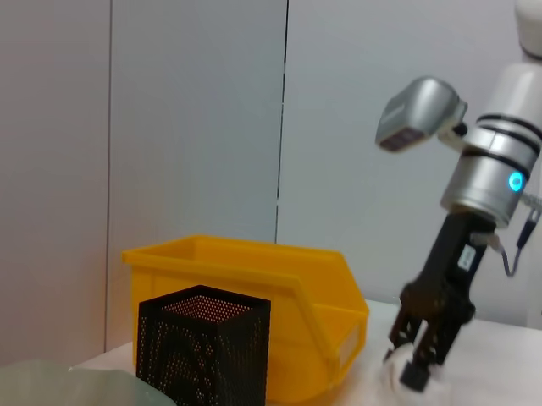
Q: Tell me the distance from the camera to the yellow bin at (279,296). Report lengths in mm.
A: 445 millimetres
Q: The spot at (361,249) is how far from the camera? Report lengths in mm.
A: 853 millimetres
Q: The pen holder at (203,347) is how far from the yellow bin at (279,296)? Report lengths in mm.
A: 113 millimetres
